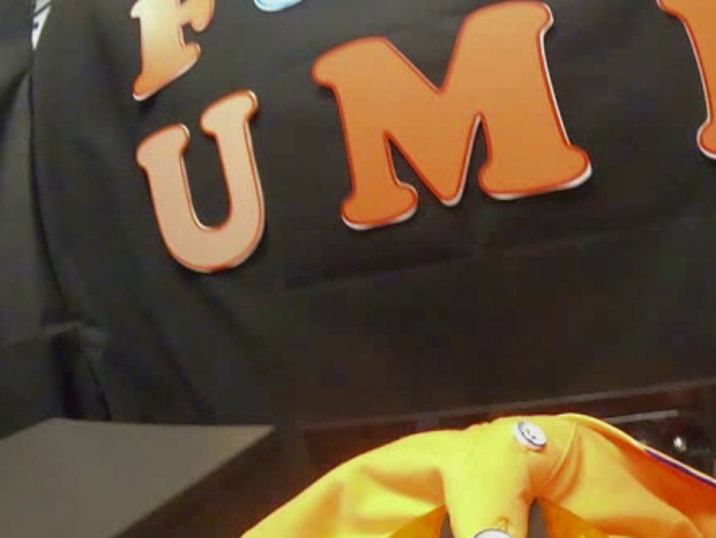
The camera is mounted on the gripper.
Tell me the distance from the camera to point (468, 504). (Unit: inches) Answer in JSON.

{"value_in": 4.7}

How do the orange garment at (575, 498) and point (322, 176) compare, which is closer to the camera? Answer in JSON.

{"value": "orange garment at (575, 498)"}

Compute the depth of point (158, 405) in camera coordinates. (Unit: inches) Answer in JSON.

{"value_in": 43.6}

How much further from the camera does point (544, 384) appear to be than point (343, 496)? (Unit: inches) Answer in JSON.

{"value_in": 22.2}

So is point (348, 47) further from the camera than 13in, would you say? Answer in JSON.

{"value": true}

Can you measure point (343, 496) to the orange garment at (575, 498)? (Unit: inches) Answer in JSON.

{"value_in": 2.8}

Camera distance of point (681, 49)? (Unit: inches) Answer in JSON.

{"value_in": 23.3}

What is the true 3D distance from point (348, 47) to point (322, 176)? (Unit: inches) Answer in JSON.

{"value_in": 9.6}

